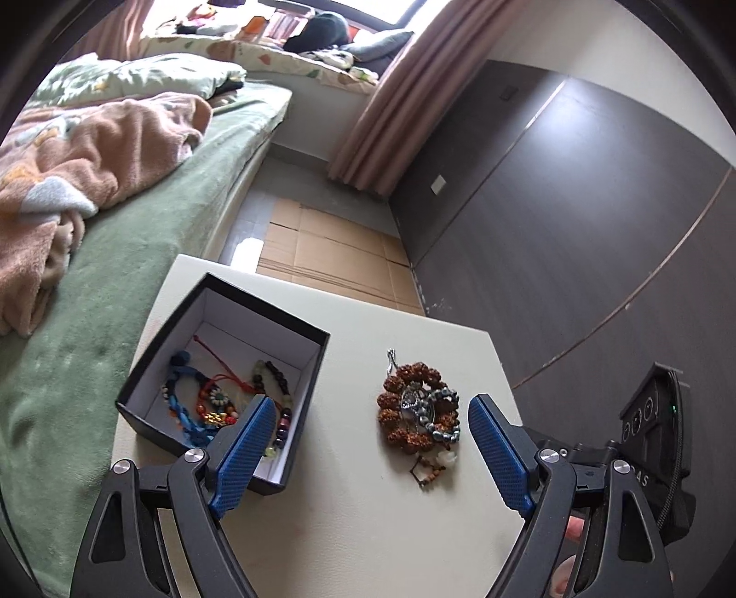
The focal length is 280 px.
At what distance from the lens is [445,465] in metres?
0.234

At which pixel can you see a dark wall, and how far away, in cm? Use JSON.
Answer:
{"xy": [576, 254], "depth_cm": 60.3}

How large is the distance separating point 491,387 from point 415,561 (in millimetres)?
247

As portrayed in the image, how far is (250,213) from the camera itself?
103.1 cm

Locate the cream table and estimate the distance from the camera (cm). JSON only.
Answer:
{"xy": [349, 530], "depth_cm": 16.9}

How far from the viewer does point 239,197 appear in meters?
0.738

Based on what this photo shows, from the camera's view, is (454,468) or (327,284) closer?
(454,468)

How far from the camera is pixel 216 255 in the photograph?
0.621 metres

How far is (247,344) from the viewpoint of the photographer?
0.733 ft

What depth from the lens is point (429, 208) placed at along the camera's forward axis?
1.290m

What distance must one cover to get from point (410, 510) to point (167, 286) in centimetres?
29.3

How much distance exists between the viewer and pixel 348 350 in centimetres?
28.0

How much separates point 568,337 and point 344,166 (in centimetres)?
137.3

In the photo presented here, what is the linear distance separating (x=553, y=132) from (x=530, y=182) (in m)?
0.235

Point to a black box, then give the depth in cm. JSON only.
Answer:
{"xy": [139, 372], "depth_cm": 11.7}

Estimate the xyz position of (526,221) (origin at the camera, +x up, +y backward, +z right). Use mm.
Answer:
(320, -777, 502)

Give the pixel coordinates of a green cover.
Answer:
(116, 277)

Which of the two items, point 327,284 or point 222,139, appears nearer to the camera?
point 222,139

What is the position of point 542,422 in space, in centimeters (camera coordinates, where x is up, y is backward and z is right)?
(-26.4, -60.4, 44.5)

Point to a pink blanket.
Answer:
[83, 156]

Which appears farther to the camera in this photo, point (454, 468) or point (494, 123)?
point (494, 123)

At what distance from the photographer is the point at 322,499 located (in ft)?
0.581
